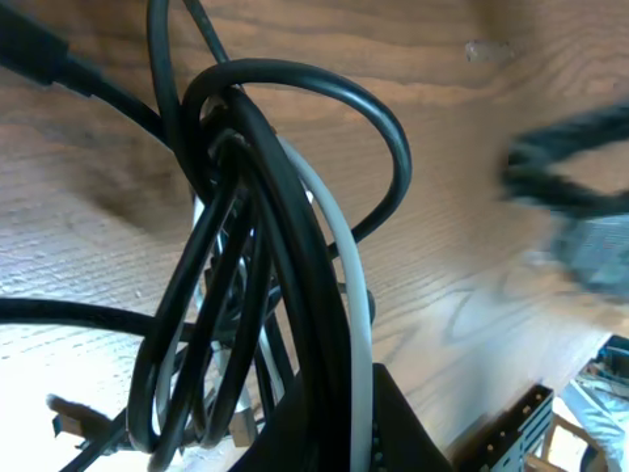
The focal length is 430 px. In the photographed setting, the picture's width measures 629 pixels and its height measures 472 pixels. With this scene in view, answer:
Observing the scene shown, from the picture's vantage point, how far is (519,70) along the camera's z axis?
1.326 feet

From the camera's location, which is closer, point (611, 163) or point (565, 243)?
point (565, 243)

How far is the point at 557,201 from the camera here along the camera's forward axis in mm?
121

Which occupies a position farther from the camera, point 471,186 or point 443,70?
point 471,186

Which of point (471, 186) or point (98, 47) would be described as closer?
point (98, 47)

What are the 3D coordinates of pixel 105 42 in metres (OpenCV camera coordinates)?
(-0.090, -0.084, 0.190)

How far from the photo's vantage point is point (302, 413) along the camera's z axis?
0.232ft

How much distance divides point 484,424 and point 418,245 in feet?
0.919

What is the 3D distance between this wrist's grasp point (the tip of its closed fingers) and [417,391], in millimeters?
326

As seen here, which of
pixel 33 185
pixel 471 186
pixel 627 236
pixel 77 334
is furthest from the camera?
pixel 471 186

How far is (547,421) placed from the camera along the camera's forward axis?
1.873 ft

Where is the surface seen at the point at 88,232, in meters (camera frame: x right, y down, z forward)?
(-0.102, -0.001, 0.199)

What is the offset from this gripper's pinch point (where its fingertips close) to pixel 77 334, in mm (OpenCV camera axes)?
(-115, 12, 109)

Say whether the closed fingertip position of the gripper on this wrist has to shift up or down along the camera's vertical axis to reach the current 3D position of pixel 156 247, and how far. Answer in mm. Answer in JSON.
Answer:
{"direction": "up", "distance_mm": 28}

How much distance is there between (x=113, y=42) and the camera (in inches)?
7.54

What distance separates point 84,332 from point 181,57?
0.138 meters

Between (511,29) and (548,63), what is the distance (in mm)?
87

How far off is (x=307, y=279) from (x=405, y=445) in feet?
0.107

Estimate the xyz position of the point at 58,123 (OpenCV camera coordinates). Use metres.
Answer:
(-0.107, -0.047, 0.185)

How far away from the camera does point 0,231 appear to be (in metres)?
0.179

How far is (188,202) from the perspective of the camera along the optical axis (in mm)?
225

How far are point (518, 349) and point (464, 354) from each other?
0.131 metres

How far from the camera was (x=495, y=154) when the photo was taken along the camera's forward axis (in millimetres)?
403

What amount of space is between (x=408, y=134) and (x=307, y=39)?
0.109 m

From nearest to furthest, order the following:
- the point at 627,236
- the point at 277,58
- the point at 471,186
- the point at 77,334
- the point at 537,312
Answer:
the point at 627,236 < the point at 77,334 < the point at 277,58 < the point at 471,186 < the point at 537,312

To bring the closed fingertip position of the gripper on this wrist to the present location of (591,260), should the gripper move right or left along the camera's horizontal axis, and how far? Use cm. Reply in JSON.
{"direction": "right", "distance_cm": 5.5}

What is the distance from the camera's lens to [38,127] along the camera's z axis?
18.1 centimetres
